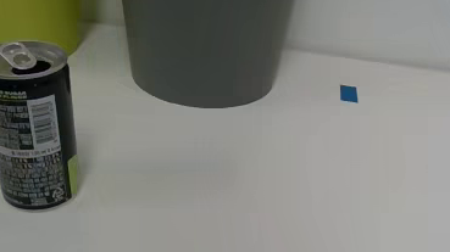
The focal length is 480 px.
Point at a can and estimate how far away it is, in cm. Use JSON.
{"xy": [28, 126], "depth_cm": 28.5}
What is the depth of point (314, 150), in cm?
42.7
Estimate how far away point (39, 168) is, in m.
0.30
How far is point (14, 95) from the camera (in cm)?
27.2
